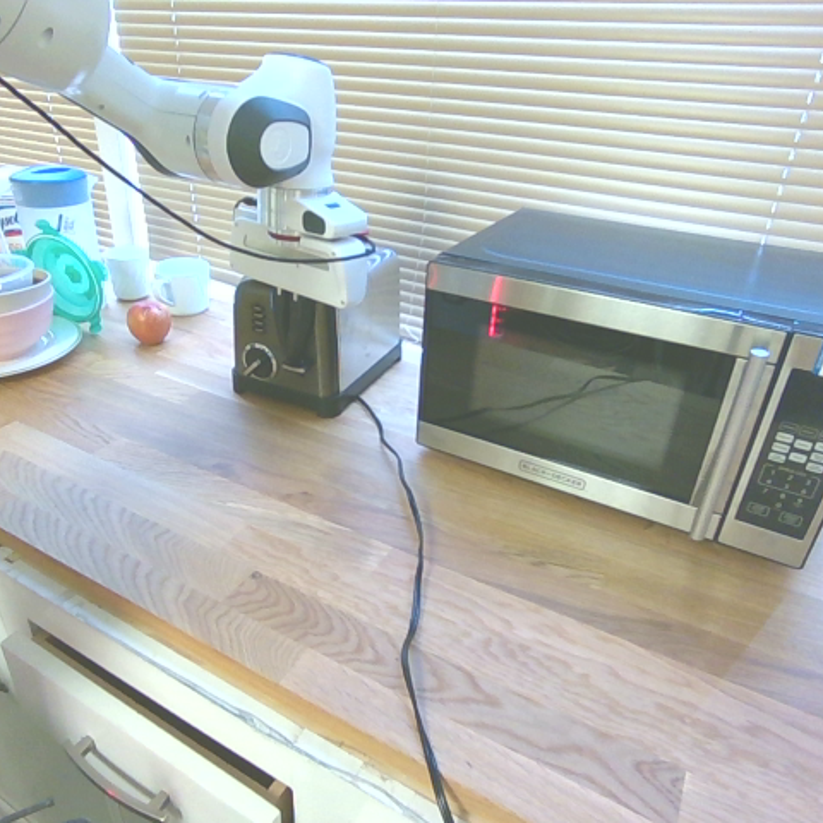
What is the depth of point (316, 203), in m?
0.735
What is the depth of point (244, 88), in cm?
63.9
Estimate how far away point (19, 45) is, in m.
0.451
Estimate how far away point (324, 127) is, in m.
0.712
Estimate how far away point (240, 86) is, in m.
0.644
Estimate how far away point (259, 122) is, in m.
0.629
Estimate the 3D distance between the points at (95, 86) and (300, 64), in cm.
20.0
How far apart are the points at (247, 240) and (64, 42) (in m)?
0.377
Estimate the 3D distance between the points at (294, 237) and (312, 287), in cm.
6.0
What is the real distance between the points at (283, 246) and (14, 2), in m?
0.393
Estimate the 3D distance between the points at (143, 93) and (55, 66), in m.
0.195
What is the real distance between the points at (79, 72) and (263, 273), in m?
0.356
